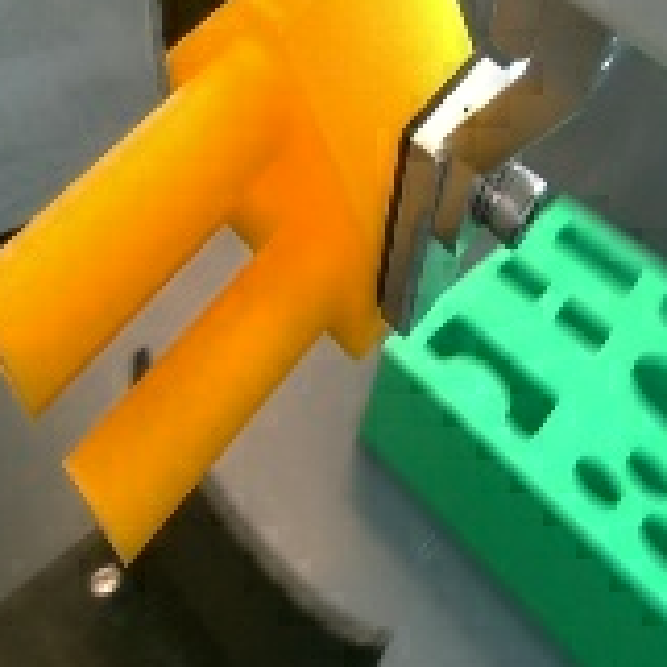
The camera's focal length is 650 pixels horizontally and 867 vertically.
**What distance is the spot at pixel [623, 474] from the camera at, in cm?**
31.7 cm.

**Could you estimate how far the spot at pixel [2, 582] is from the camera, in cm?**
25.1 cm.

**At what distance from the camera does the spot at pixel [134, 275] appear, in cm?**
11.0 cm.

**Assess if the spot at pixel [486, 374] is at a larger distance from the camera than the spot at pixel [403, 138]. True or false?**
True.

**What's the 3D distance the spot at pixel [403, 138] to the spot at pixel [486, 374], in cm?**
23.0 cm.

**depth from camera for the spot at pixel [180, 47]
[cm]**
13.2 cm.

